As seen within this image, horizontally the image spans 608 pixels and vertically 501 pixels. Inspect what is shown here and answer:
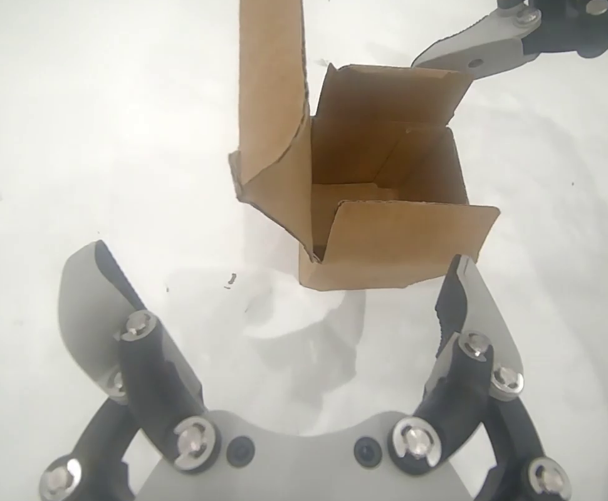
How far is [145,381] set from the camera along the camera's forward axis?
0.227 ft

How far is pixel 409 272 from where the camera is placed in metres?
0.160

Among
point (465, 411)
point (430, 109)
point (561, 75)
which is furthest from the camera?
point (561, 75)

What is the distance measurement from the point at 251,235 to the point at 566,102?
13.57 inches

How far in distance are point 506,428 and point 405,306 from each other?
0.487 ft

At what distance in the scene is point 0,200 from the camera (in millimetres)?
206

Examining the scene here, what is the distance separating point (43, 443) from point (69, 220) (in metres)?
0.143

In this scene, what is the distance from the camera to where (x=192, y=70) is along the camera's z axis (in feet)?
0.813

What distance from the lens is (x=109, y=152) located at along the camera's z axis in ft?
0.732

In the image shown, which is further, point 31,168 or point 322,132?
point 31,168

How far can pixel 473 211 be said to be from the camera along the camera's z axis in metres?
0.125

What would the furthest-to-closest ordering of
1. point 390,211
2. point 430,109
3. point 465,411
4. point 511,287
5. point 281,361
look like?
1. point 511,287
2. point 281,361
3. point 430,109
4. point 390,211
5. point 465,411

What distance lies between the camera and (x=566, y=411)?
0.211m

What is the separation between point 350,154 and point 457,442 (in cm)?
15.9

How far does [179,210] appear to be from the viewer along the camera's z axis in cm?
21.8

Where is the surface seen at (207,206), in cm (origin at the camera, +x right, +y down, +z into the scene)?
(-7.1, -3.3, 22.1)

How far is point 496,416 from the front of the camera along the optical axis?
7.6 cm

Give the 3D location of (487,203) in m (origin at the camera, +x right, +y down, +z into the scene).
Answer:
(0.155, -0.040, 0.246)

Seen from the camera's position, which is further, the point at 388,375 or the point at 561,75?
the point at 561,75

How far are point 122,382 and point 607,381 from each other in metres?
0.330

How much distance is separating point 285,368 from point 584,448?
234 mm

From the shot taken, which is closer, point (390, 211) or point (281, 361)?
point (390, 211)

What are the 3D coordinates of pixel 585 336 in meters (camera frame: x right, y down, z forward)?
(0.226, 0.070, 0.227)
